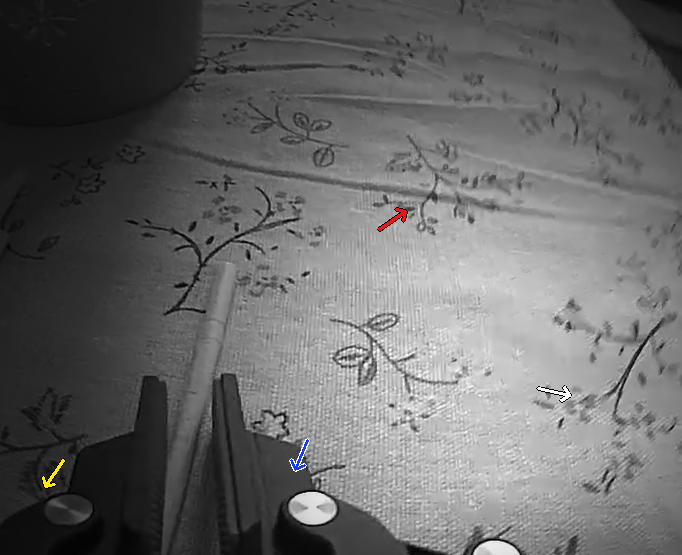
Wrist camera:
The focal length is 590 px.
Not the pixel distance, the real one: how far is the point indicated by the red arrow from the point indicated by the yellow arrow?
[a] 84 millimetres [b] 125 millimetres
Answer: b
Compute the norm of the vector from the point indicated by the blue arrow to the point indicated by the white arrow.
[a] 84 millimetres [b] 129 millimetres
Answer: a
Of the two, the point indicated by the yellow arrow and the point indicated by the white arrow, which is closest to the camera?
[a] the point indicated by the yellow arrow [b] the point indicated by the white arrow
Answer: a
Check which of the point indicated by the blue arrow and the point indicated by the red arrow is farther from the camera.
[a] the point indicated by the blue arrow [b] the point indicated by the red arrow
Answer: b
